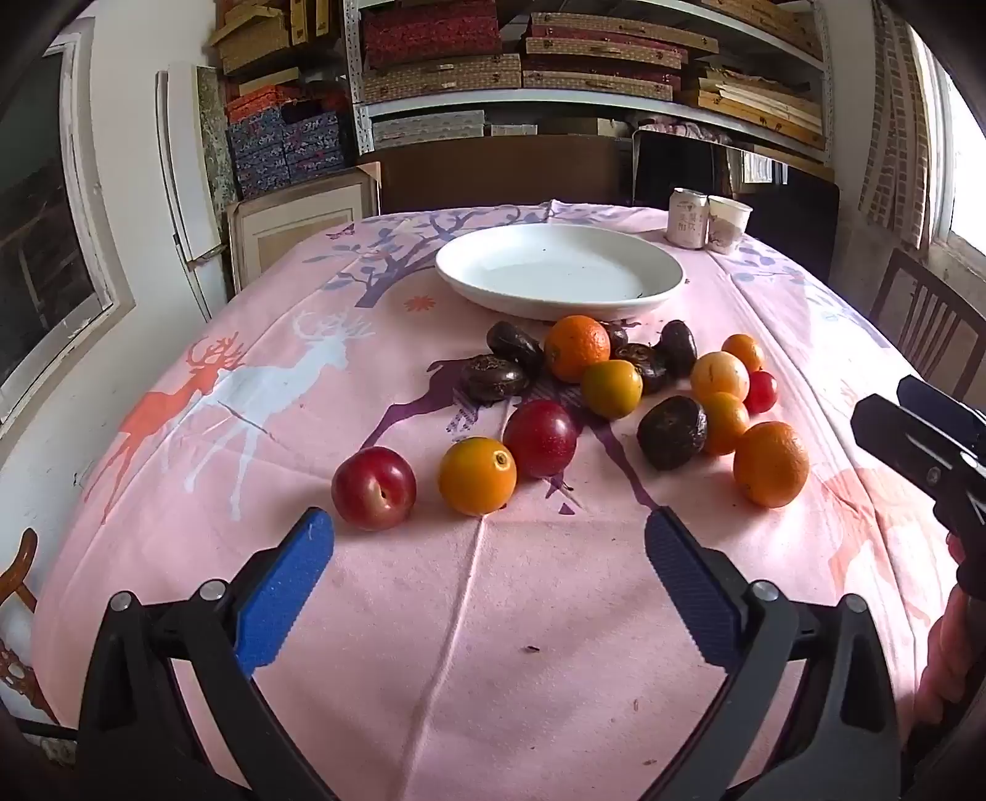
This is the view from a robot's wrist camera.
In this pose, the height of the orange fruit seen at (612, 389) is three centimetres.
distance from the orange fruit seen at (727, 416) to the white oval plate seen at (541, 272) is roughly twenty-seven centimetres
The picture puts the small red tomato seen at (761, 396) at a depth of twenty-one centimetres.
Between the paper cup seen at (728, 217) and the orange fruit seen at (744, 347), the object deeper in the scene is the paper cup.
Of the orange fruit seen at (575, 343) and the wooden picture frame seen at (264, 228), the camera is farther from the wooden picture frame.
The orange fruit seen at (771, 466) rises four centimetres from the table.
